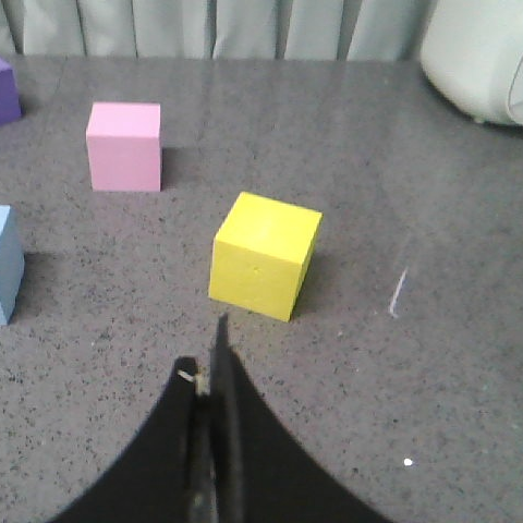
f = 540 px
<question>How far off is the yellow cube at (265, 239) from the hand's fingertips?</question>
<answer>Around 251 mm</answer>
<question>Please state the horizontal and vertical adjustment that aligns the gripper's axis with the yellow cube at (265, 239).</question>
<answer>Right: 40 mm, down: 49 mm</answer>
